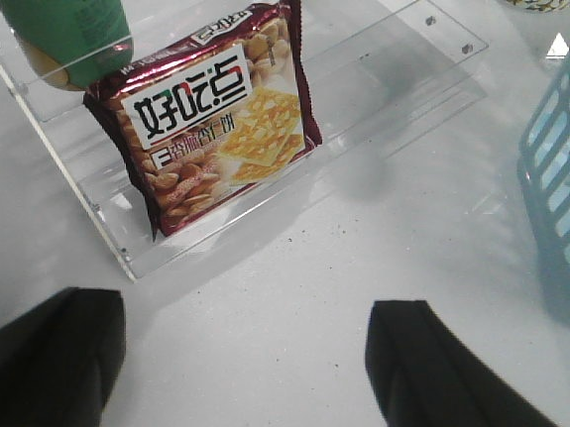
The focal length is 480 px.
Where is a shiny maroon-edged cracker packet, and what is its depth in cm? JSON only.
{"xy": [207, 118], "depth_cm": 30.2}
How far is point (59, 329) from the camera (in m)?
0.095
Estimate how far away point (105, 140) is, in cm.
40.9
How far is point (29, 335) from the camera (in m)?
0.088
